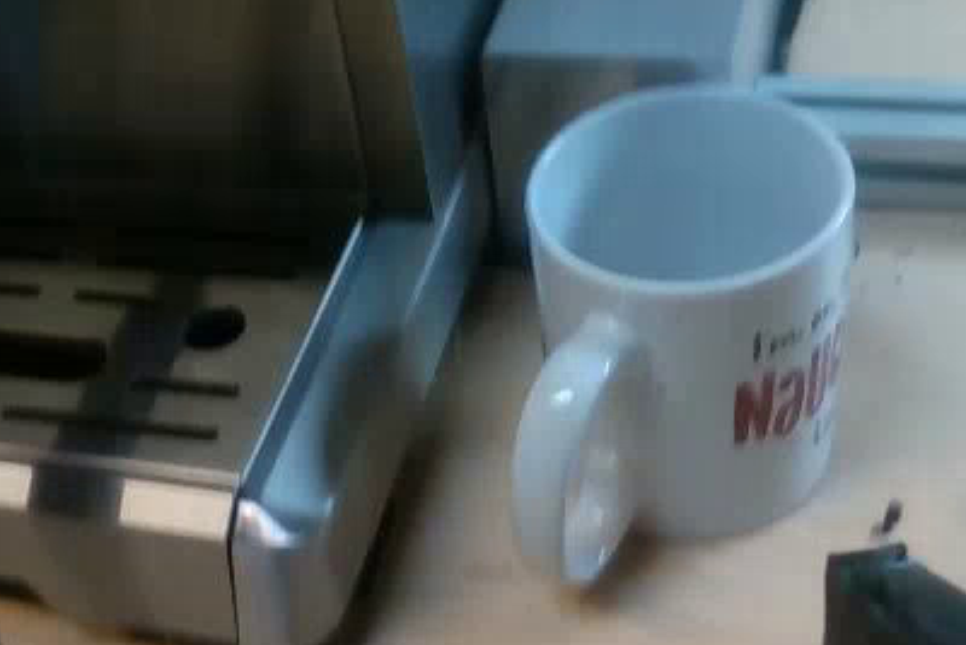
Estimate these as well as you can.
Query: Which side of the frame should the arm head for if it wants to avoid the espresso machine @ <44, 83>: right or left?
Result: Right
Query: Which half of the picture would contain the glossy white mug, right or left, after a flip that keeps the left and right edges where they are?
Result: Right
